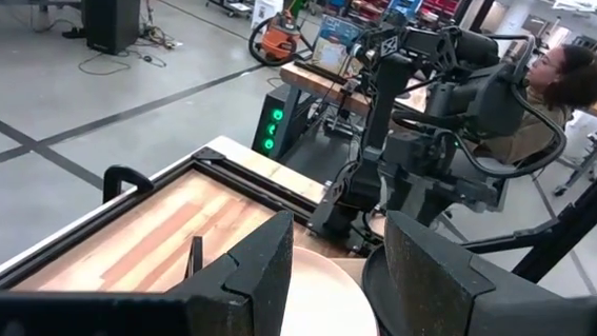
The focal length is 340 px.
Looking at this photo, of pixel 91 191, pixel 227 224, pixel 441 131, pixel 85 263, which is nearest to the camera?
pixel 441 131

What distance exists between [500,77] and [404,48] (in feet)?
0.913

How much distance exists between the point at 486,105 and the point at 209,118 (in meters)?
2.719

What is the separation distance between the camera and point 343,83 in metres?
1.799

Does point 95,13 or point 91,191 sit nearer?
point 91,191

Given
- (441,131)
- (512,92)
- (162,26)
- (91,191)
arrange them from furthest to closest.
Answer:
1. (162,26)
2. (91,191)
3. (441,131)
4. (512,92)

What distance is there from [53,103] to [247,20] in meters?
4.147

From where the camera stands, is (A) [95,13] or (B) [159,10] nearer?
(A) [95,13]

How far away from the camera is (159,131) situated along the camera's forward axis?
252.5 centimetres

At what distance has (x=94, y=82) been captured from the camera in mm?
2802

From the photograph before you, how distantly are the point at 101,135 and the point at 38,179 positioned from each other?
21.27 inches

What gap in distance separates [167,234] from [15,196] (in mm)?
1547

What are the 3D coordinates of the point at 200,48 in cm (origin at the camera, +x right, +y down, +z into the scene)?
(-118.3, -144.5, 417.5)

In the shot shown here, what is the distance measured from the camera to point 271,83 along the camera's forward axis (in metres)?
3.992

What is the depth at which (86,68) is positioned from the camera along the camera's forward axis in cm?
294.2

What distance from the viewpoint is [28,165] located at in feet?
6.160

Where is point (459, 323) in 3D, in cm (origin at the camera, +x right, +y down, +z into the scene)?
(3.1, 3.0, 6.3)

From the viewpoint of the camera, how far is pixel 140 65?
3325 mm

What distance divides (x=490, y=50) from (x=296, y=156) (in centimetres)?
208.1

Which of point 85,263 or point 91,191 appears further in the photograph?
point 91,191

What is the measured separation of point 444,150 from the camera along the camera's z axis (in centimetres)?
43.5

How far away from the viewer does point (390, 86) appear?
0.646m

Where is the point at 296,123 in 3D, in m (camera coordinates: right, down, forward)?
(-0.011, -0.303, 2.342)
